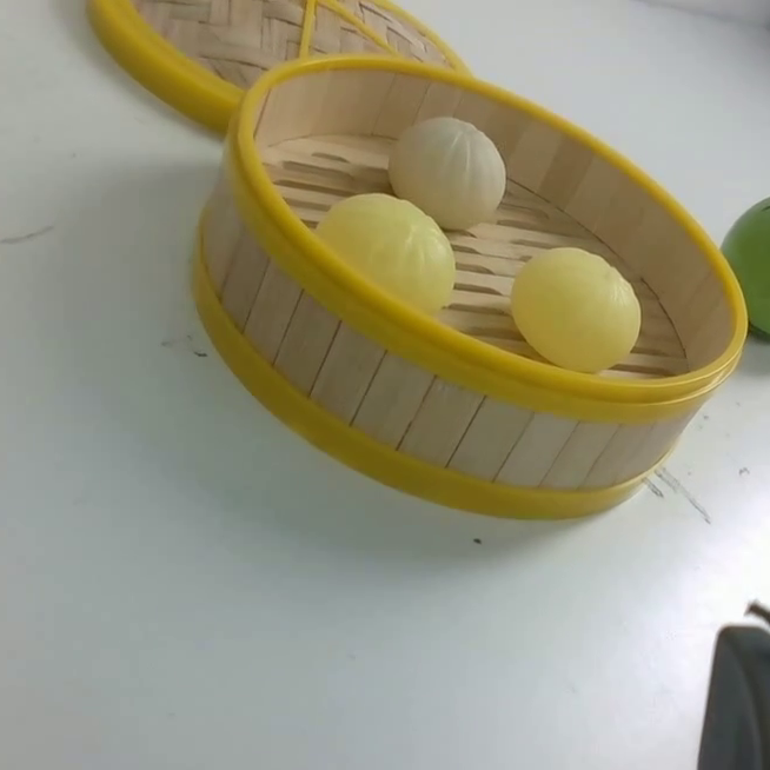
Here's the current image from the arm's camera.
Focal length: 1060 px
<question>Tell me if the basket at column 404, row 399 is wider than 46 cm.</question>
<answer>no</answer>
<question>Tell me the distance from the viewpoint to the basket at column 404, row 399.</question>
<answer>about 35.6 cm</answer>
